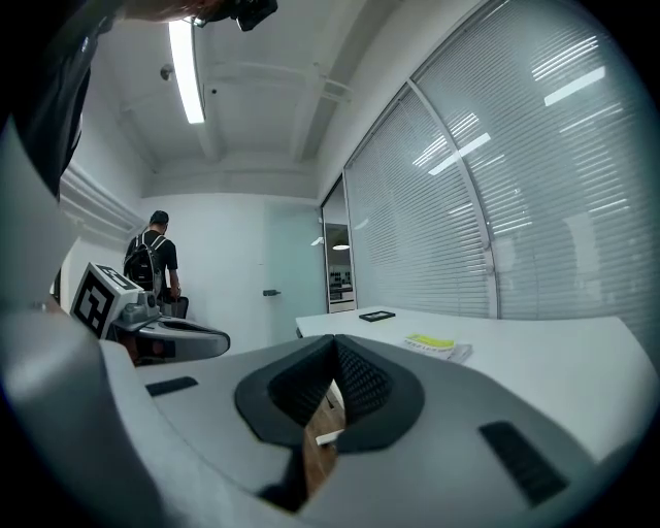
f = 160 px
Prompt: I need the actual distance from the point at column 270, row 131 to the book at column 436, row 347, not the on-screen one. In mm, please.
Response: Around 2918 millimetres.

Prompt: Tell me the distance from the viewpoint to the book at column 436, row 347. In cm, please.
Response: Around 32.4 centimetres.

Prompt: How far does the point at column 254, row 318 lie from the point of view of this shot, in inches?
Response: Around 68.8 inches.

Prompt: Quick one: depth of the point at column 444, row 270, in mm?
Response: Around 609 millimetres.

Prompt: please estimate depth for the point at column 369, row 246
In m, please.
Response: Around 1.171 metres.

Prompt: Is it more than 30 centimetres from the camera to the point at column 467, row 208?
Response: Yes.

